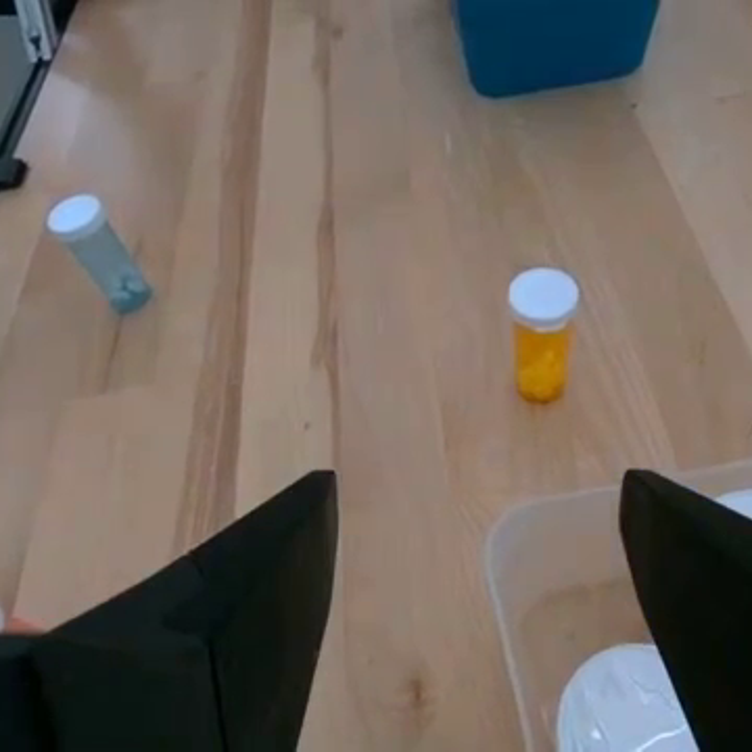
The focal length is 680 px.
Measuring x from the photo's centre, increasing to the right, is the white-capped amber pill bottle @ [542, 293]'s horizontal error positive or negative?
Positive

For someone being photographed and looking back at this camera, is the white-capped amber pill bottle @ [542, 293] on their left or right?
Left

